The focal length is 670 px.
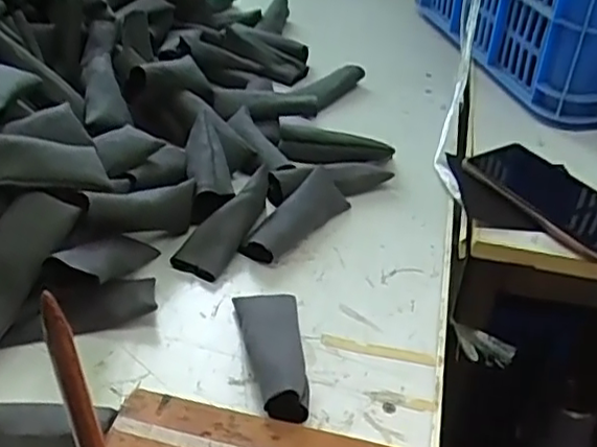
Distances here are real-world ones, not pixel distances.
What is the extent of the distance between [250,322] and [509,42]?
0.477 meters

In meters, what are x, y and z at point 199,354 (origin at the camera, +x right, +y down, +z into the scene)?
(-0.065, 0.086, 0.434)

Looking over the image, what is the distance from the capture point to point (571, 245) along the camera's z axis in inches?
20.78

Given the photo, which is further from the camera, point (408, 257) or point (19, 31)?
point (19, 31)

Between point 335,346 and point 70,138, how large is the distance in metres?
0.245

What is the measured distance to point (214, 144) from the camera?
1.833 ft

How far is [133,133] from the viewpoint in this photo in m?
0.537

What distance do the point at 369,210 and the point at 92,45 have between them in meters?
0.354

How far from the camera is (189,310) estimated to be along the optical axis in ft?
1.537

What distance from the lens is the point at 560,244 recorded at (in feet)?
1.741

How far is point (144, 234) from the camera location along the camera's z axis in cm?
52.2

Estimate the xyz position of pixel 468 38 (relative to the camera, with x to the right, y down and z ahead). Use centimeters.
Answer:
(17.9, -19.5, 70.1)

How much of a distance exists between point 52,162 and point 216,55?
0.996ft

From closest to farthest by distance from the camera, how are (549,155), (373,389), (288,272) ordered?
(373,389) < (288,272) < (549,155)

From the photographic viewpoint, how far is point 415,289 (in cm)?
49.2

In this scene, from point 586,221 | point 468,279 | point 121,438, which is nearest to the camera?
point 121,438

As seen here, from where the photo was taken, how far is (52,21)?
26.41 inches

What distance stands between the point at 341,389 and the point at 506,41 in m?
0.496

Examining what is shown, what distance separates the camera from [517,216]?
1.830ft

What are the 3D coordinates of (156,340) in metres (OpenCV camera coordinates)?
(-0.094, 0.078, 0.441)

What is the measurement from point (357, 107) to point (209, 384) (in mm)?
429

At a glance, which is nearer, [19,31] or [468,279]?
[468,279]

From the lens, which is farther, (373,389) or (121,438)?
(373,389)
